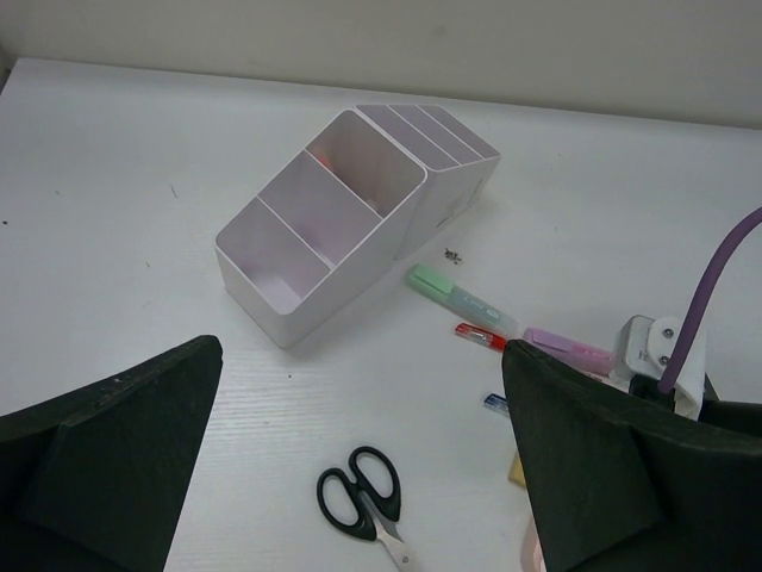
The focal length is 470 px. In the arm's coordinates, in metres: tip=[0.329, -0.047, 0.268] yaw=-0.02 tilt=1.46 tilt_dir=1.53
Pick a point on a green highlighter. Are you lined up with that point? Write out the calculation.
Green highlighter: pixel (458, 299)
Where the gripper would land if lowered vertically: (312, 490)
Offset right in the picture: about 0.128 m
Offset up in the picture: about 0.176 m
Picture right, in the arm's axes = (cos(yaw), sin(yaw)) = (cos(-0.02), sin(-0.02)) = (1.000, -0.020)
Picture up, in the arm's axes = (-sin(yaw), cos(yaw)) = (0.020, 1.000)
Move = offset right * picture right + offset up * picture up = 0.128 * (1.000, -0.020) + 0.176 * (0.020, 1.000) = (0.132, 0.173) m
Goal = tip + move = (0.329, -0.047) + (0.132, 0.173) = (0.461, 0.126) m
Length of the move = sqrt(0.132^2 + 0.173^2) = 0.218 m
Lined up (within 0.02 m)? 0.218 >= 0.02, so no
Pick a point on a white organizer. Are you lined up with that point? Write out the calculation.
White organizer: pixel (358, 268)
Where the gripper would land if lowered vertically: (312, 490)
Offset right in the picture: about 0.022 m
Offset up in the picture: about 0.162 m
Picture right, in the arm's axes = (cos(yaw), sin(yaw)) = (cos(-0.02), sin(-0.02)) = (1.000, -0.020)
Picture up, in the arm's axes = (-sin(yaw), cos(yaw)) = (0.020, 1.000)
Move = offset right * picture right + offset up * picture up = 0.022 * (1.000, -0.020) + 0.162 * (0.020, 1.000) = (0.025, 0.162) m
Goal = tip + move = (0.329, -0.047) + (0.025, 0.162) = (0.354, 0.115) m
Length of the move = sqrt(0.025^2 + 0.162^2) = 0.164 m
Lined up (within 0.02 m)? 0.164 >= 0.02, so no
